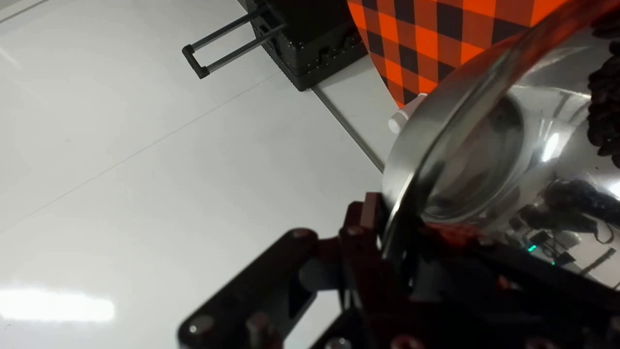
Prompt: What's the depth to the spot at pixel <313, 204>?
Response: approx. 1.42 m

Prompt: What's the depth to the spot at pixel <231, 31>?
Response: approx. 1.72 m

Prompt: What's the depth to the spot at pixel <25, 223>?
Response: approx. 1.40 m

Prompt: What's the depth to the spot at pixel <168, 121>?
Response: approx. 1.56 m

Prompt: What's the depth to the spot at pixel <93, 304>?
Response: approx. 1.28 m

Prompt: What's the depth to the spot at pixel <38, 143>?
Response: approx. 1.53 m

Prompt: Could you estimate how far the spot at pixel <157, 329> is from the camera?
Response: approx. 1.25 m

